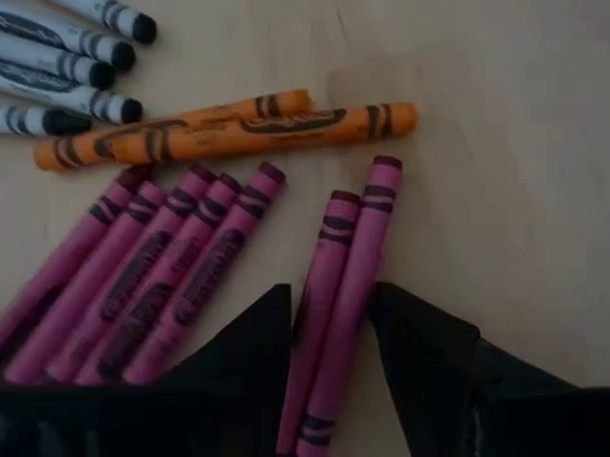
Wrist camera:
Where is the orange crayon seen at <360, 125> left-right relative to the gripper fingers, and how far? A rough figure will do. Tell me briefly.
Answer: That's 5 mm right.
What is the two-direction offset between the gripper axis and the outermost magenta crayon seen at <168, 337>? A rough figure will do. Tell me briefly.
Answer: Translate 47 mm left and 8 mm down.
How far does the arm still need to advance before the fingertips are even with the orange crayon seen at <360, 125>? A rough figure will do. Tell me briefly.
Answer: 22 mm ahead.
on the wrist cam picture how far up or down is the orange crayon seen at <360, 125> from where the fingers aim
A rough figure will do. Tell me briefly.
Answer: Nudge it 44 mm up.
